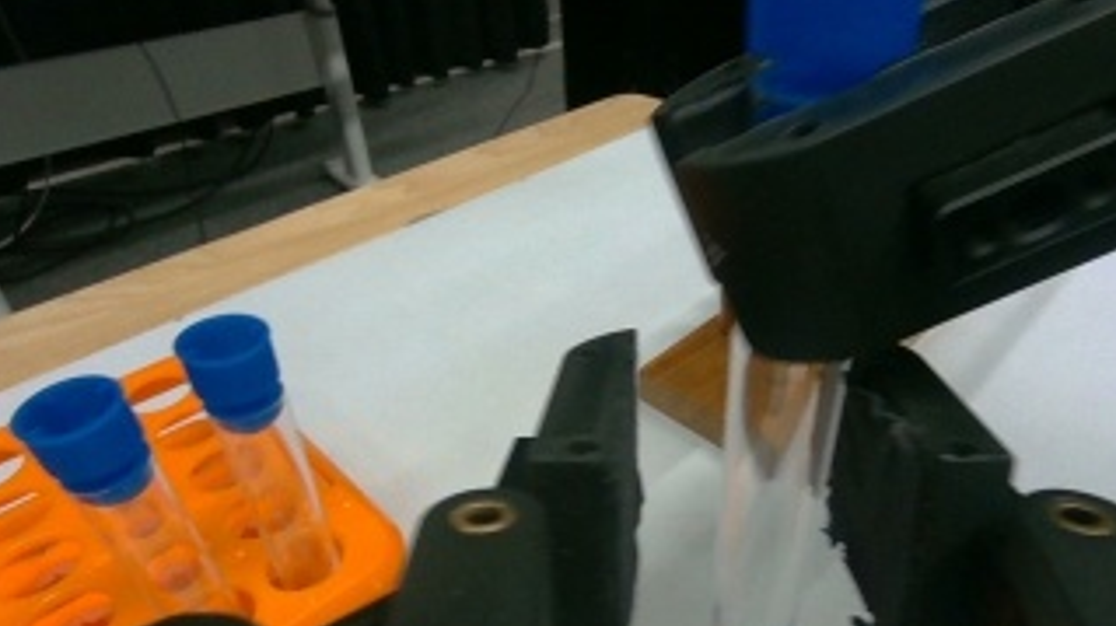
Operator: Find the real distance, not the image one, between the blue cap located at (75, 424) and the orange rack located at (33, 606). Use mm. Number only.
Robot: 78
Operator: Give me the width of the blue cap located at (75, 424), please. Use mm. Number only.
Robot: 22
